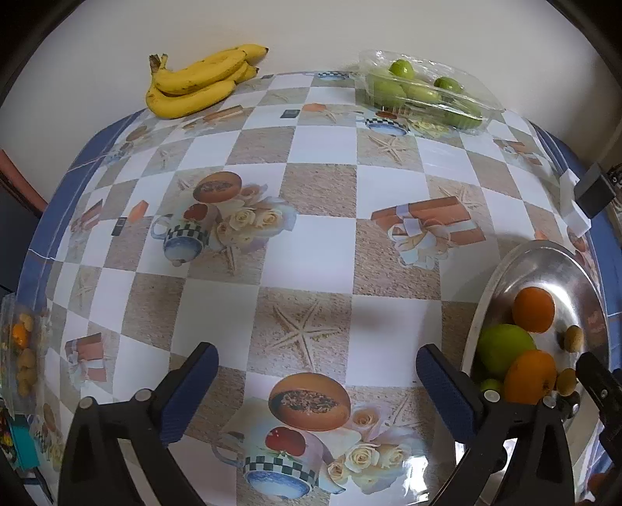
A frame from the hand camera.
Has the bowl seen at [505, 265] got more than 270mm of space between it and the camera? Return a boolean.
False
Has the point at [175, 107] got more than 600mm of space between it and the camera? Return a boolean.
False
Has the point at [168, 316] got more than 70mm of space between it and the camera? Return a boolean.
True
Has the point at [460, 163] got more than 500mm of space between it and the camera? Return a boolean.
False
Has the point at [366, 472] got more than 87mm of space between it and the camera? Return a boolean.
True
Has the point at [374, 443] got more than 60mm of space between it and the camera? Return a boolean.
True
